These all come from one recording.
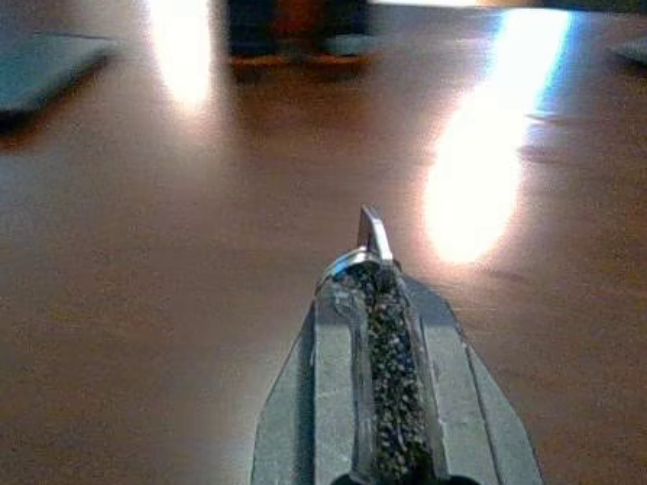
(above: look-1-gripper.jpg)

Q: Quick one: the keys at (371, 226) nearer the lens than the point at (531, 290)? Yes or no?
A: Yes.
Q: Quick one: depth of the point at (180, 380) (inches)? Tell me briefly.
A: The point at (180, 380) sits 8.2 in from the camera.
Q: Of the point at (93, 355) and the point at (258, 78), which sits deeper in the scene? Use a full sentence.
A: Of the point at (93, 355) and the point at (258, 78), the more distant from the viewpoint is the point at (258, 78).
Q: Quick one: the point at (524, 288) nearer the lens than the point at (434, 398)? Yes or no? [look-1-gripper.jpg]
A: No.
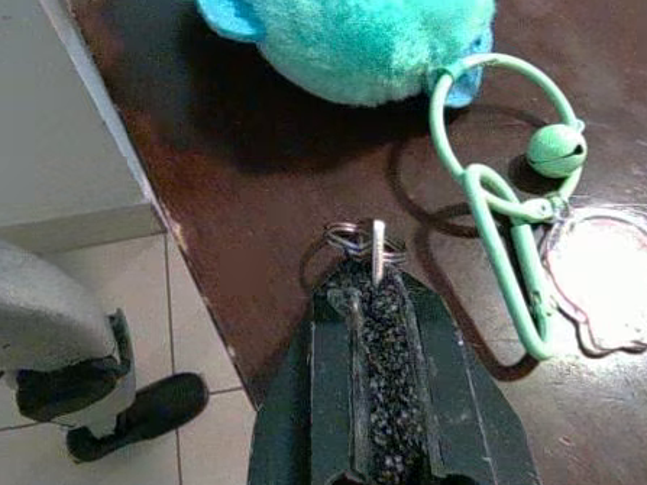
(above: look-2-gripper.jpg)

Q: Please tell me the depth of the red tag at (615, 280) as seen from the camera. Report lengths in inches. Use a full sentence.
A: The camera is separated from the red tag at (615, 280) by 5.6 in.
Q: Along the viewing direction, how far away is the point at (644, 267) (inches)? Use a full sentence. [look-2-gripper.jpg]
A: Seen from the camera, the point at (644, 267) lies at a depth of 5.6 in.
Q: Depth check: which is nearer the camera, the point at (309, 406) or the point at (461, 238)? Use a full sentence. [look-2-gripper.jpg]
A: Checking the point at (309, 406) against the point at (461, 238), the one with less depth is the point at (309, 406).
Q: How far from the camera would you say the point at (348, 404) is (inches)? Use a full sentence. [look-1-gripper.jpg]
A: The estimated depth of the point at (348, 404) from the camera is 2.9 in.
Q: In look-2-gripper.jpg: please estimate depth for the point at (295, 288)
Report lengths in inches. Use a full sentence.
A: The z-distance from the camera to the point at (295, 288) is 5.5 in.
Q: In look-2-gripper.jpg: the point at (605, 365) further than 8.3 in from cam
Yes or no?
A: No.
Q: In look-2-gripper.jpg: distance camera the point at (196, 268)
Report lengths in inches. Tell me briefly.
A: The depth of the point at (196, 268) is 5.5 in.
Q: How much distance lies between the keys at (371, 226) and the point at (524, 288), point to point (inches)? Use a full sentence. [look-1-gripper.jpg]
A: Between the keys at (371, 226) and the point at (524, 288), the distance is 5.8 in.
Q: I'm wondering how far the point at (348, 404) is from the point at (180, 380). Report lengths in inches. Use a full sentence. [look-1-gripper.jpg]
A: The actual distance between the point at (180, 380) and the point at (348, 404) is close to 5.8 in.
